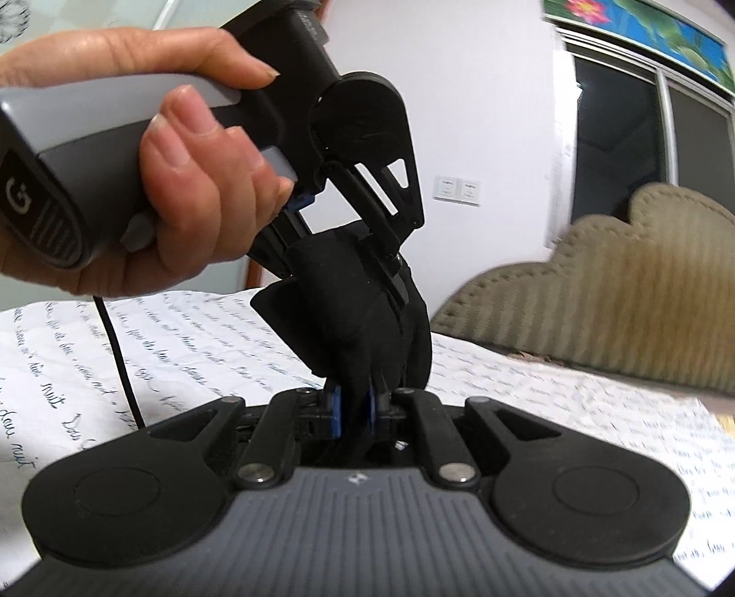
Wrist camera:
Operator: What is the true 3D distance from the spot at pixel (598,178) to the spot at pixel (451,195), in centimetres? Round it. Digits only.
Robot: 63
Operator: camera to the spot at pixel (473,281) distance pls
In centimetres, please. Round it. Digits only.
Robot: 115
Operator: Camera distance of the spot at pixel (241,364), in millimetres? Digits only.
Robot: 502
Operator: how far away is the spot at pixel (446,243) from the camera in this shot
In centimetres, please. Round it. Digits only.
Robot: 121
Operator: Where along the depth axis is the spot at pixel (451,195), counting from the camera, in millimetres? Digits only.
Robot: 1200
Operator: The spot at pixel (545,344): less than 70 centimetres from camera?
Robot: No
